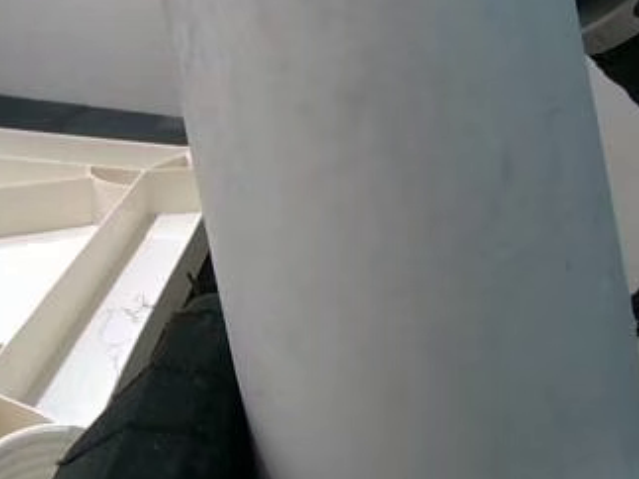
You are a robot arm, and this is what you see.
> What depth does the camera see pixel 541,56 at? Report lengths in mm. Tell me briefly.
From the viewpoint of this photo, pixel 541,56 is 59 mm away.
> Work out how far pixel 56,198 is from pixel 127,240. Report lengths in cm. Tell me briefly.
Pixel 127,240 lies at a distance from pixel 56,198 of about 6.0 cm.
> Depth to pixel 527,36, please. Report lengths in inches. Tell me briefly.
The range from the camera to pixel 527,36 is 2.3 in.
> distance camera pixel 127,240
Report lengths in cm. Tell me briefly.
From where the picture was taken, pixel 127,240 is about 50.3 cm away.
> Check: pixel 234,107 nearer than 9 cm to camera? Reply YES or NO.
YES
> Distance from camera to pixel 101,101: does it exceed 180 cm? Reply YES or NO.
NO
